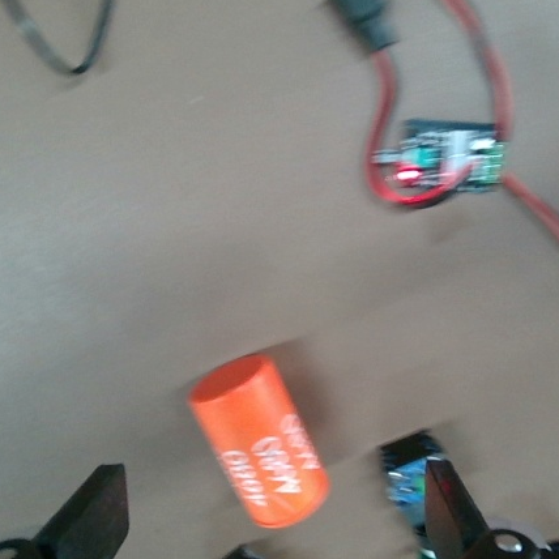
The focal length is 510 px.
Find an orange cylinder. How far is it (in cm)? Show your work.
Location: (242, 404)
Endpoints: (222, 366), (300, 520)
Apparent size = √((300 − 222)² + (520 − 366)²) = 173 px
Physical size ≈ 9.0 cm
Depth = focal length × physical size ÷ apparent size = 510 × 9.0 ÷ 173 = 26.5 cm
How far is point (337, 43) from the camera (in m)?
0.250
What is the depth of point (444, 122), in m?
0.262
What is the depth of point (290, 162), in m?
0.262
